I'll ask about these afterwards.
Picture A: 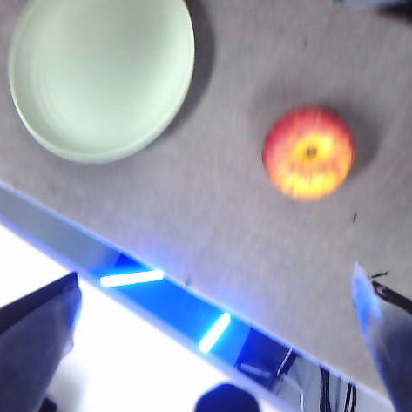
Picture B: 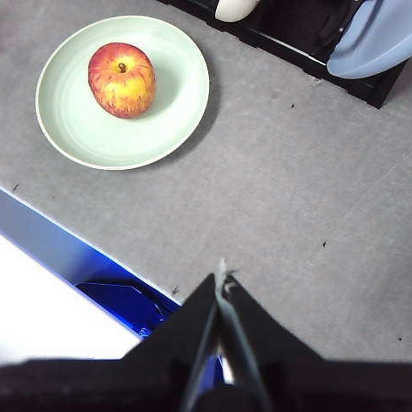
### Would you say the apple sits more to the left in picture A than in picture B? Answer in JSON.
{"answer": "no"}

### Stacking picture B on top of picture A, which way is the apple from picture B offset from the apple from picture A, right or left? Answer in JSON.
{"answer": "left"}

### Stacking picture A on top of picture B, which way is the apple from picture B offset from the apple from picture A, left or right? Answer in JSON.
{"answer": "left"}

